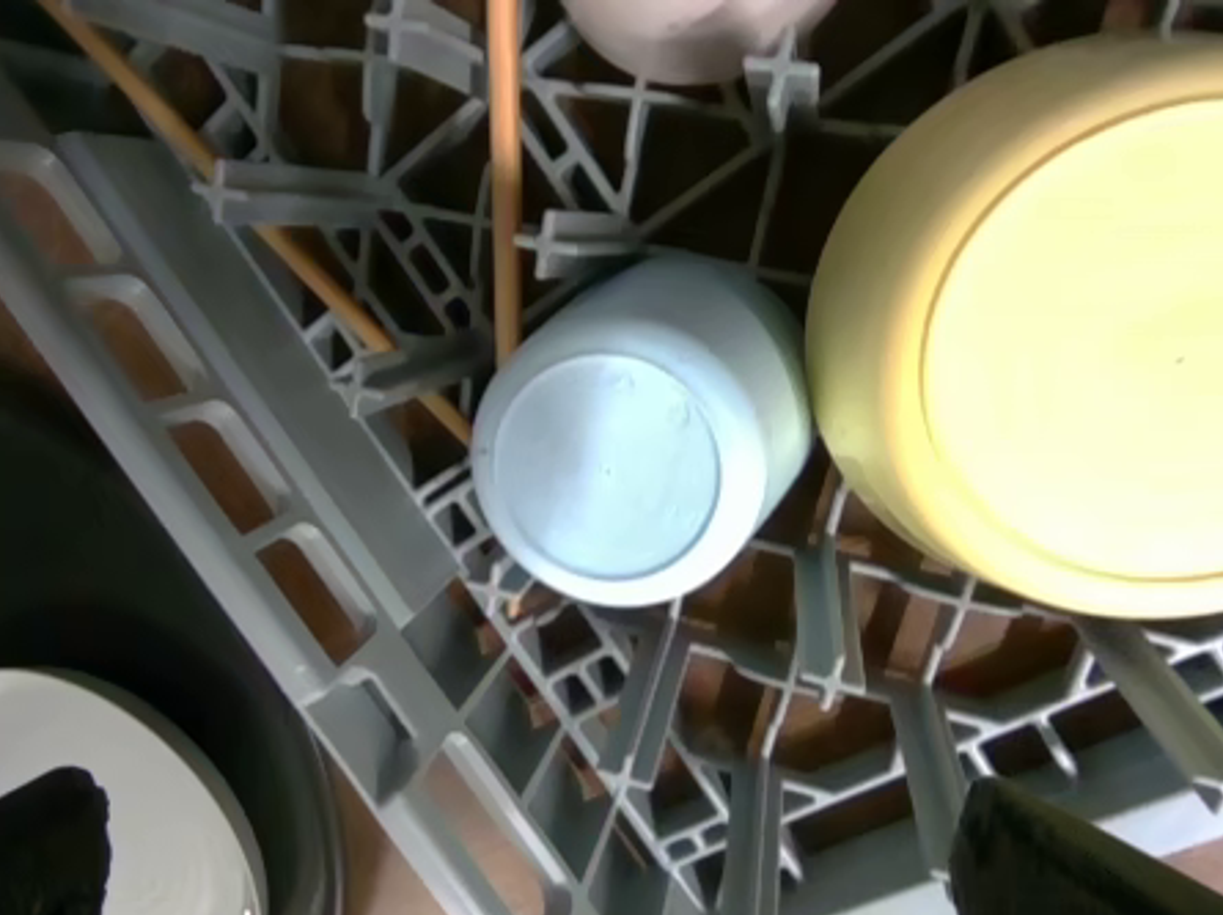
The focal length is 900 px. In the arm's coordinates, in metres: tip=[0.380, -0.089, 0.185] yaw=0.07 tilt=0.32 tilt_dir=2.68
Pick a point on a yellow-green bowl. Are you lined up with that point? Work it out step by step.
Yellow-green bowl: pixel (1141, 303)
Spot straight below the gripper: (645, 560)
Error right in the picture ~ 0.081 m
Error up in the picture ~ 0.049 m
Picture right, in the arm's axes = (cos(yaw), sin(yaw)) = (cos(0.07), sin(0.07)) = (0.998, 0.070)
Picture up, in the arm's axes = (-sin(yaw), cos(yaw)) = (-0.070, 0.998)
Move = error right * picture right + error up * picture up = 0.081 * (0.998, 0.070) + 0.049 * (-0.070, 0.998) = (0.077, 0.055) m
Target = tip + move = (0.380, -0.089) + (0.077, 0.055) = (0.457, -0.034) m
Distance to move = sqrt(0.077**2 + 0.055**2) = 0.095 m
Lined up (within 0.02 m)? 0.095 >= 0.02, so no
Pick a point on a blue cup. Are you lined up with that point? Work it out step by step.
Blue cup: pixel (614, 460)
Spot straight below the gripper: (645, 560)
Error right in the picture ~ -0.007 m
Error up in the picture ~ 0.020 m
Picture right, in the arm's axes = (cos(yaw), sin(yaw)) = (cos(0.07), sin(0.07)) = (0.998, 0.070)
Picture up, in the arm's axes = (-sin(yaw), cos(yaw)) = (-0.070, 0.998)
Move = error right * picture right + error up * picture up = -0.007 * (0.998, 0.070) + 0.020 * (-0.070, 0.998) = (-0.008, 0.019) m
Target = tip + move = (0.380, -0.089) + (-0.008, 0.019) = (0.372, -0.070) m
Distance to move = sqrt((-0.008)**2 + 0.019**2) = 0.021 m
Lined up (within 0.02 m)? 0.021 >= 0.02, so no
